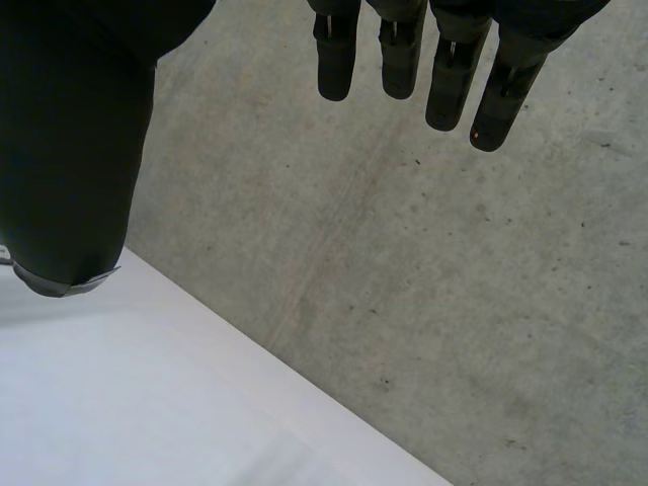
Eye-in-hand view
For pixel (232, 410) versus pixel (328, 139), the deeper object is pixel (328, 139).
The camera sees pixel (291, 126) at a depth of 75.6 cm.
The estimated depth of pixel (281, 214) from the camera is 75.0 cm.
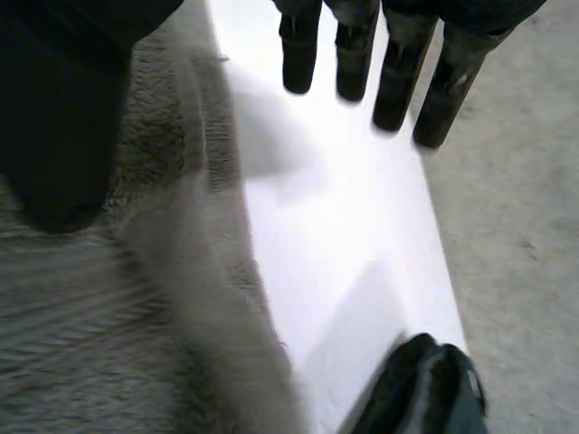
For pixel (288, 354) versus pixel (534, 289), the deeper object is pixel (534, 289).
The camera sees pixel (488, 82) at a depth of 46.7 cm.
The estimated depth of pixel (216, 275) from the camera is 17.9 cm.
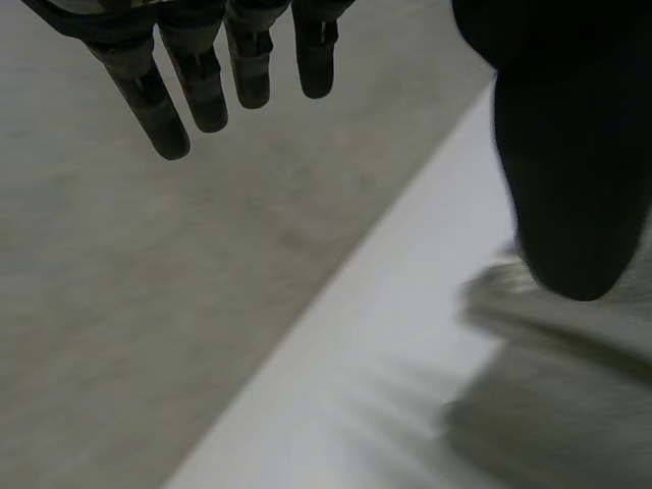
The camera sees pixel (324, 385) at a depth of 46.1 cm.
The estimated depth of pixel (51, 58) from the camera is 57.4 cm.
